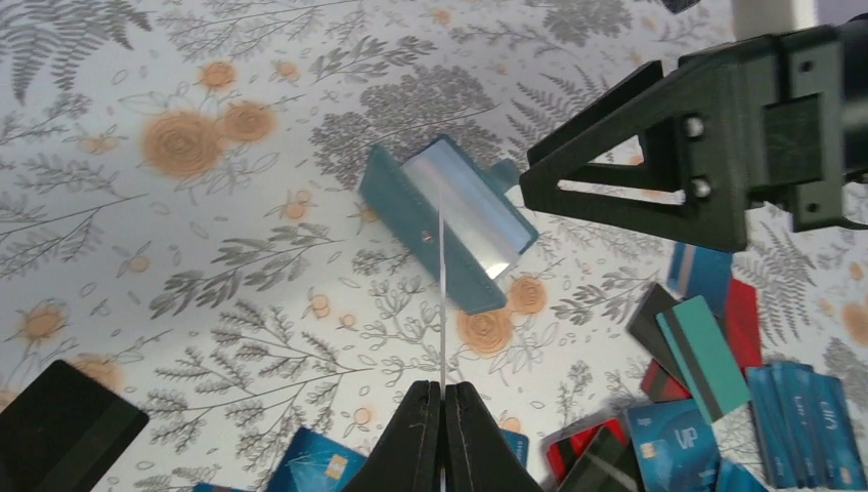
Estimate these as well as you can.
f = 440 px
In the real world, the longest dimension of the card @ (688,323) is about 8.5 centimeters.
